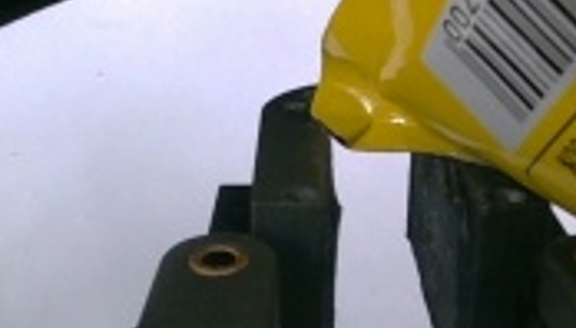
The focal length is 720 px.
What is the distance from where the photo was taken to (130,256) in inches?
10.73

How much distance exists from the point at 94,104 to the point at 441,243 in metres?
0.26

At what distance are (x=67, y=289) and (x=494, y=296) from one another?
0.701 feet

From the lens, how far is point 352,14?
0.09m

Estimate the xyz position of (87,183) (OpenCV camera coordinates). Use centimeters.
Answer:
(-8.1, 0.8, 29.7)

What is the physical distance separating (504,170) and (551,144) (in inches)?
0.41

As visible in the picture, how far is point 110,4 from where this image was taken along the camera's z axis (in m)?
0.37

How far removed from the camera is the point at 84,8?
368mm

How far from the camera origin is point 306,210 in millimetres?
82

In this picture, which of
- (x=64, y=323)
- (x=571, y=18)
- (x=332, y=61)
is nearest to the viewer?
(x=571, y=18)

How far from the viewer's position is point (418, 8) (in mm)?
75

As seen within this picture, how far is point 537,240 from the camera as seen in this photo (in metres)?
0.08

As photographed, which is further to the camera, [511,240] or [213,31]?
[213,31]

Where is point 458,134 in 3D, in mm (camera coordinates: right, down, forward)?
(19, -3, 80)

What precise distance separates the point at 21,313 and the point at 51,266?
0.02 metres

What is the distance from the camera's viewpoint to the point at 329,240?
84 millimetres

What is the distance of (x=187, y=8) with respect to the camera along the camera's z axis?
35.7 centimetres

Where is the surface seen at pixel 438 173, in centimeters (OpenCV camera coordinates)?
(2.0, 0.1, 9.4)

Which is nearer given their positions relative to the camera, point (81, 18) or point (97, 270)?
point (97, 270)

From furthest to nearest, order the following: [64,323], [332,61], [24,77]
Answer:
[24,77]
[64,323]
[332,61]

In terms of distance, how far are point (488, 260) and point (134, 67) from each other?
0.28 m
